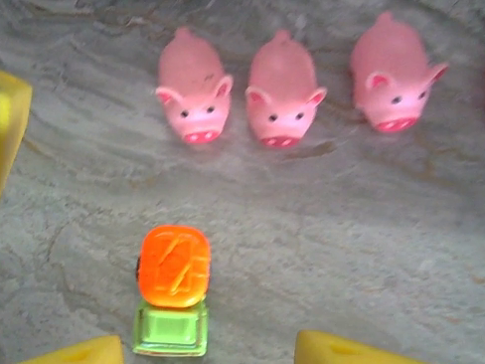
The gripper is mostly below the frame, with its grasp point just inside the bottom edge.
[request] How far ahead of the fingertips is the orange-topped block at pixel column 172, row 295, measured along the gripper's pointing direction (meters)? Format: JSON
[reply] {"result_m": 0.040}
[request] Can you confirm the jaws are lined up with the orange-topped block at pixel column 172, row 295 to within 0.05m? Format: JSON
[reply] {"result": true}
